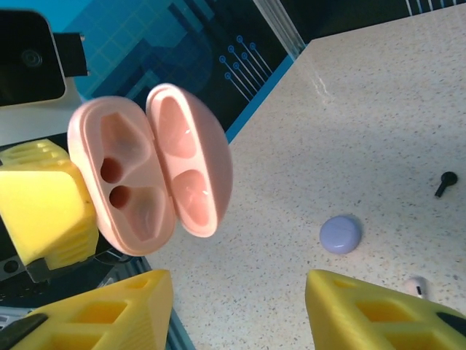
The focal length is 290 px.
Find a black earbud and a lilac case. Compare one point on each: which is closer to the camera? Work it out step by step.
Black earbud: pixel (445, 183), depth ≈ 31.2 cm
Lilac case: pixel (340, 233), depth ≈ 34.7 cm
Compare the depths: 31.2 < 34.7
Answer: black earbud
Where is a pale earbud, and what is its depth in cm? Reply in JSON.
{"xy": [416, 286], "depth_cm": 26.9}
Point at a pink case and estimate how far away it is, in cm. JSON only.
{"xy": [146, 171], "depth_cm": 8.8}
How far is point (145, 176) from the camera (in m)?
0.088
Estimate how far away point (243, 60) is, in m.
0.771
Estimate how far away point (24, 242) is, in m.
0.093
